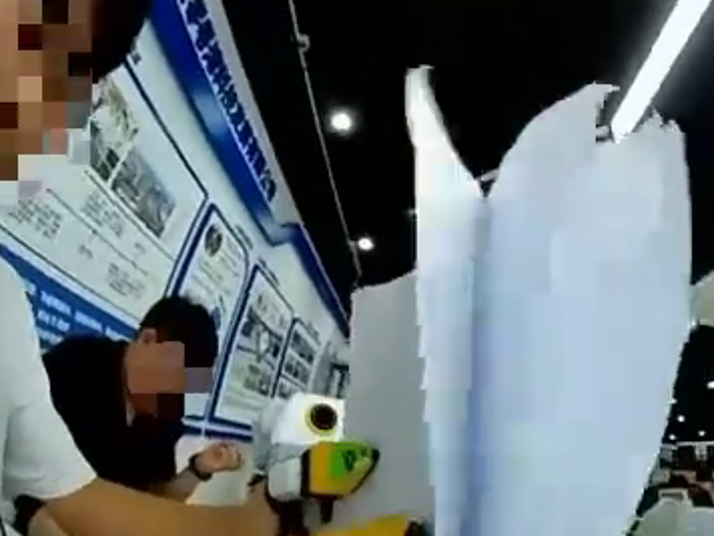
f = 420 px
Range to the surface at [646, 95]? 146.6 centimeters
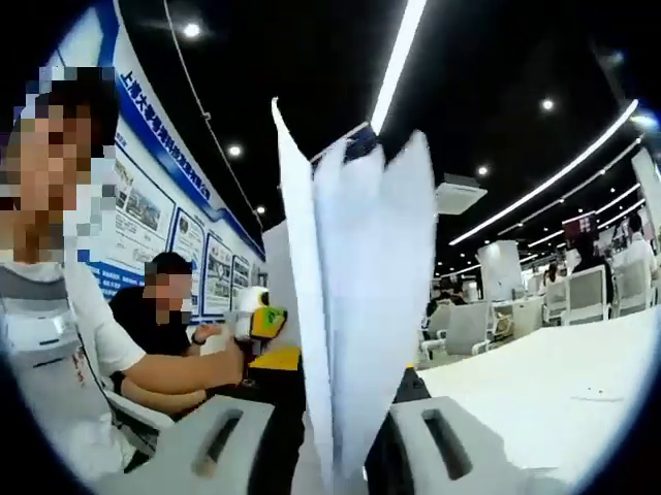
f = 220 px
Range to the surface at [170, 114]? 138.5 centimeters
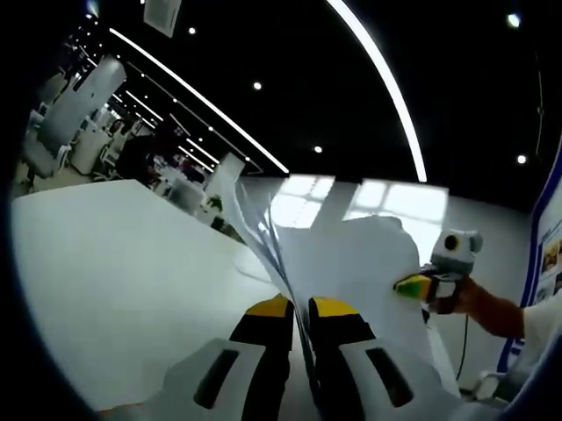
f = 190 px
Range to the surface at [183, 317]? 13.6 centimeters
